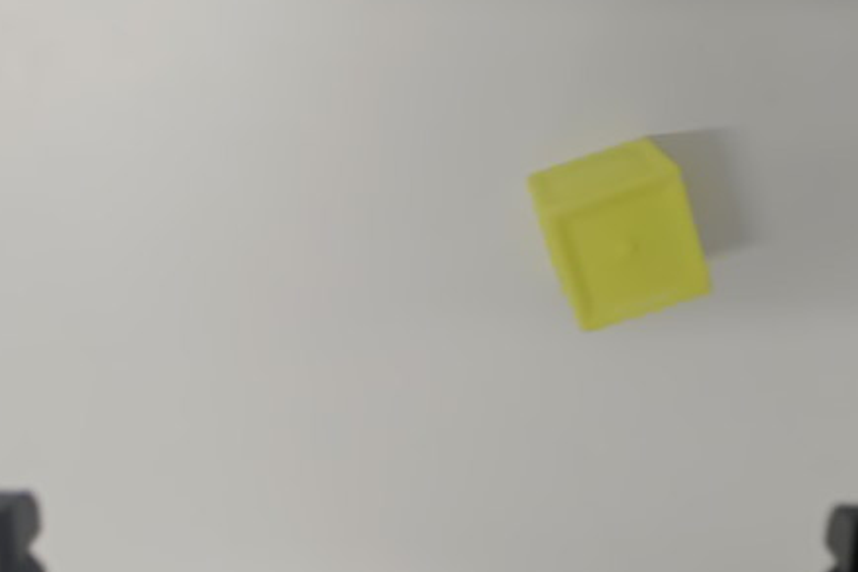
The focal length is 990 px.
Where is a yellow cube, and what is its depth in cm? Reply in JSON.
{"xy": [615, 211], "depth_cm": 38.4}
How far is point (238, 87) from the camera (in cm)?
41.7
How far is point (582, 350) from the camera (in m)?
0.454
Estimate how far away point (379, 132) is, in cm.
42.3
